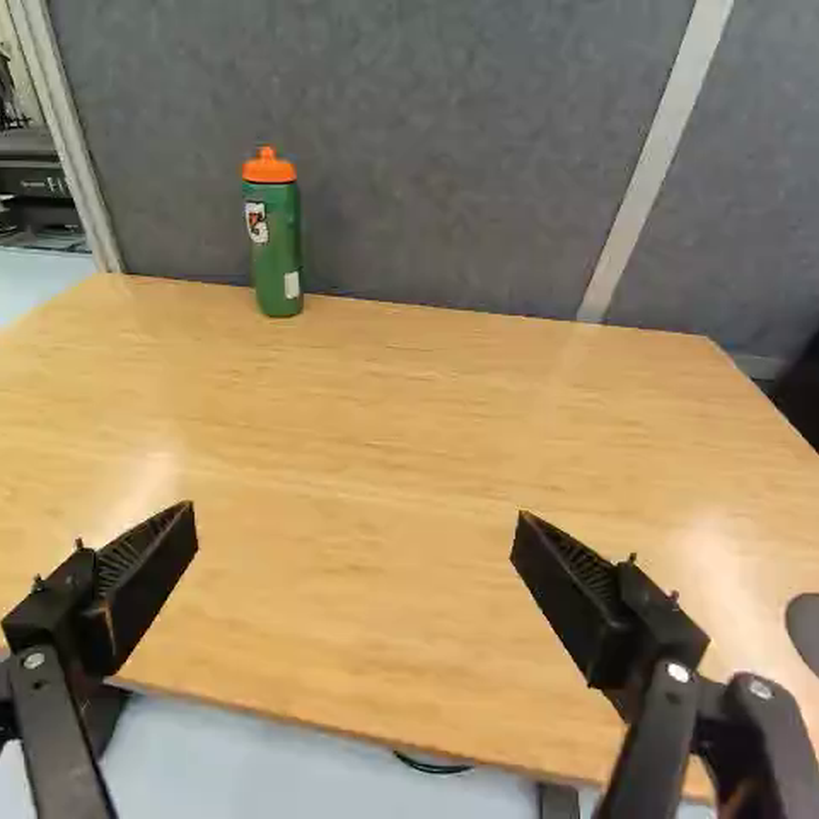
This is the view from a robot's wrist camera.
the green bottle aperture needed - 7.0 cm
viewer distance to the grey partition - 56.1 cm
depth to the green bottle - 55.6 cm
